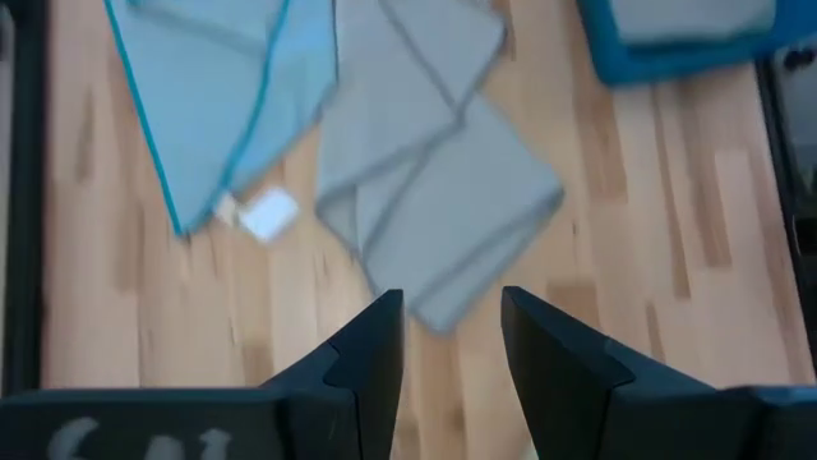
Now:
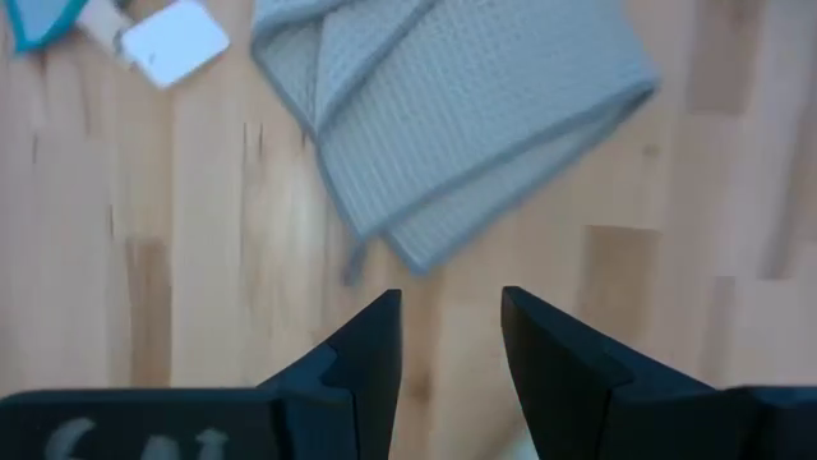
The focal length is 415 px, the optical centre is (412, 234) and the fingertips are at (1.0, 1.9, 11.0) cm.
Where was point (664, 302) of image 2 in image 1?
[613, 329]
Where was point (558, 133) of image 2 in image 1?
[512, 229]
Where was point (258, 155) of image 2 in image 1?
[324, 272]
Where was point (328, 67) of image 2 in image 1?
[362, 213]
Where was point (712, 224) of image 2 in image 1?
[630, 270]
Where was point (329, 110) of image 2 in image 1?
[367, 236]
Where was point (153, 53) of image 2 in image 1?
[257, 223]
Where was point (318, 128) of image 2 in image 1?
[362, 248]
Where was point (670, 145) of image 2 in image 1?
[587, 224]
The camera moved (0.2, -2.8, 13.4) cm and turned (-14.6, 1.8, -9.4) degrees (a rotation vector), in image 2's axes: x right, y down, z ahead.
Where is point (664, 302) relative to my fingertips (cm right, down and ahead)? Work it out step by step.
Match in image 1: (613, 329)
Lens distortion: small
Without the rotation = (613, 329) rotated by (14.6, -1.8, 9.4) degrees = (582, 250)
Disparity in x = 582 - 664 = -82 px
Pixels from centre = 582 - 412 = 170 px
Depth = (focal length * move right - pixels from centre * move ahead) / disparity = (415 * 0.2 - 170 * 13.4) / (-82) = (83 - 2278) / (-82) = -2195 / (-82) = 26.8 cm
Right of the camera ~ 16.5 cm
Down from the camera ~ 4.4 cm
Offset = (right, down, depth) - fingertips = (16.5, 4.4, 26.8) - (1.0, 1.9, 11.0) = (15.5, 2.5, 15.8) cm
Would closing now pinch that exact spot? no
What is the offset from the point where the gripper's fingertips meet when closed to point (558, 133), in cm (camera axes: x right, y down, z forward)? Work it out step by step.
Match in image 1: (512, 229)
Lens distortion: small
Without the rotation = (512, 229) rotated by (14.6, -1.8, 9.4) degrees = (509, 138)
Disparity in x = 509 - 558 = -49 px
Pixels from centre = 509 - 412 = 97 px
Depth = (focal length * move right - pixels from centre * move ahead) / disparity = (415 * 0.2 - 97 * 13.4) / (-49) = (83 - 1299.8) / (-49) = -1216.8 / (-49) = 24.8 cm
Right of the camera = (x - centre x) * depth / focal length = (558 - 412) * 24.8 / 415 = 8.7 cm
Down from the camera = (y - centre y) * depth / focal length = (133 - 234) * 24.8 / 415 = -6.0 cm
Offset = (right, down, depth) - fingertips = (8.7, -6.0, 24.8) - (1.0, 1.9, 11.0) = (7.7, -7.9, 13.8) cm
Would closing now pinch that exact spot? no
